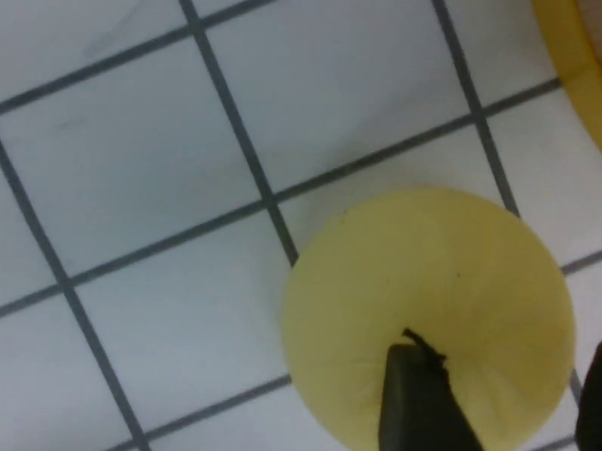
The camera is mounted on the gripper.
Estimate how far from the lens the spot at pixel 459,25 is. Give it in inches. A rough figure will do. Maybe 6in.
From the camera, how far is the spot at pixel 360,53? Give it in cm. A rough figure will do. Depth: 15cm.
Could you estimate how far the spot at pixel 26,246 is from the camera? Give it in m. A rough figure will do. The spot at pixel 26,246 sits about 0.15m away.
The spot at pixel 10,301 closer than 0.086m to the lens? no
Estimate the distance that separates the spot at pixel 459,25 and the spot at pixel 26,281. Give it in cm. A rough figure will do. 11cm or so.
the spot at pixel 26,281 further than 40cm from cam no
